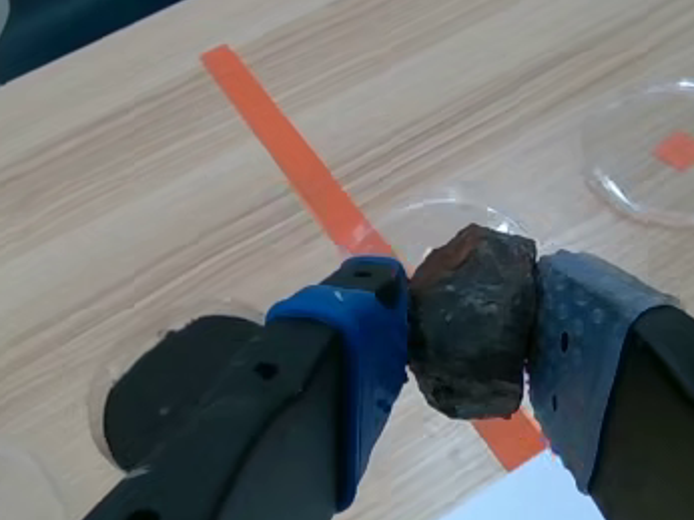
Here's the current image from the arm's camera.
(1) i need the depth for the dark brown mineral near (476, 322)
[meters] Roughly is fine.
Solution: 0.13 m
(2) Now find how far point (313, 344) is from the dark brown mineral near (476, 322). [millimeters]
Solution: 37 mm
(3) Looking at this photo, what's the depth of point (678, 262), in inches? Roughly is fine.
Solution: 14 in
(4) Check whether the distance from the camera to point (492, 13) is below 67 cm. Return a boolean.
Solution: True
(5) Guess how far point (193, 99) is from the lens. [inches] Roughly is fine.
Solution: 19 in
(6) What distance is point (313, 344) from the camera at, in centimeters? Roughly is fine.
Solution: 11 cm
